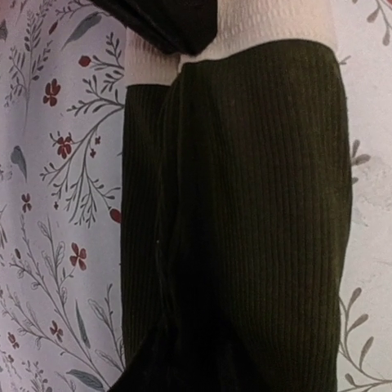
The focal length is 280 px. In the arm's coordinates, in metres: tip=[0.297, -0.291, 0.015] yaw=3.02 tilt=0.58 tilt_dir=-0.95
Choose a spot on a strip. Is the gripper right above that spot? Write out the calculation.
Strip: pixel (259, 204)
Where the gripper would land: (192, 333)
Offset right in the image ≈ 0.024 m
Offset up in the image ≈ 0.049 m
Image right, in the arm's axes = (cos(yaw), sin(yaw)) = (cos(3.02), sin(3.02)) = (-0.993, 0.121)
Image up, in the arm's axes = (-sin(yaw), cos(yaw)) = (-0.121, -0.993)
Move = offset right * image right + offset up * image up = 0.024 * (-0.993, 0.121) + 0.049 * (-0.121, -0.993) = (-0.030, -0.046) m
New position = tip + move = (0.297, -0.291) + (-0.030, -0.046) = (0.267, -0.337) m
Length of the move = sqrt((-0.030)^2 + (-0.046)^2) = 0.055 m
Lined up (within 0.02 m)? 0.055 >= 0.02, so no
